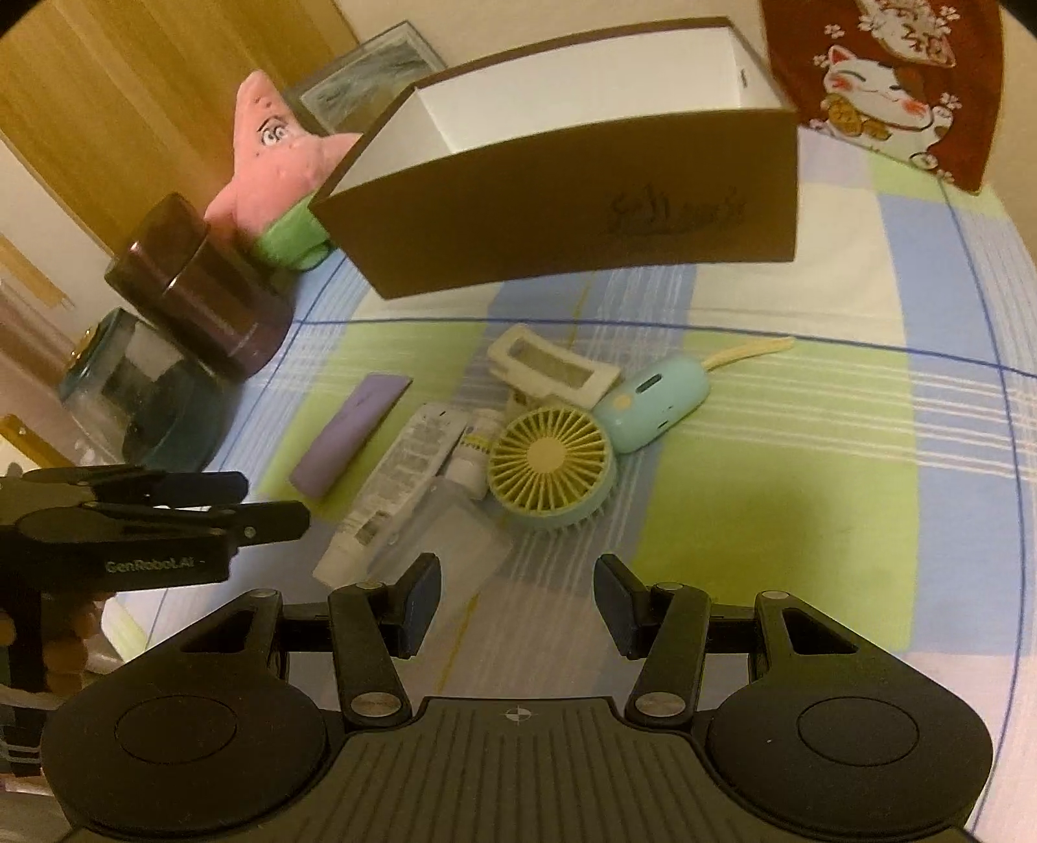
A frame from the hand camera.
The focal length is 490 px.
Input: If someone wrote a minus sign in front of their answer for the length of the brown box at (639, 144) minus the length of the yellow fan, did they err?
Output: yes
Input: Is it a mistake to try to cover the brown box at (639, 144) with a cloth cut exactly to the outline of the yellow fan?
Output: yes
